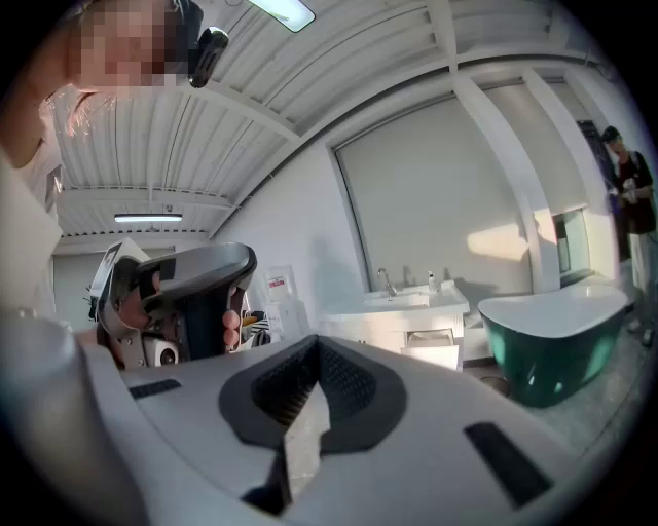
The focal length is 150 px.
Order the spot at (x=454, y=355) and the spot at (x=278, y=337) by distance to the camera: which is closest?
the spot at (x=454, y=355)
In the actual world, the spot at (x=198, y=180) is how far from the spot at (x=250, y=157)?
about 2.7 ft
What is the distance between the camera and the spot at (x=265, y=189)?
about 6.8 ft
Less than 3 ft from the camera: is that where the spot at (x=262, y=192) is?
no
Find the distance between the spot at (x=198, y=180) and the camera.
about 5.4 ft
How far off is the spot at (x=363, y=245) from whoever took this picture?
about 4.9 ft
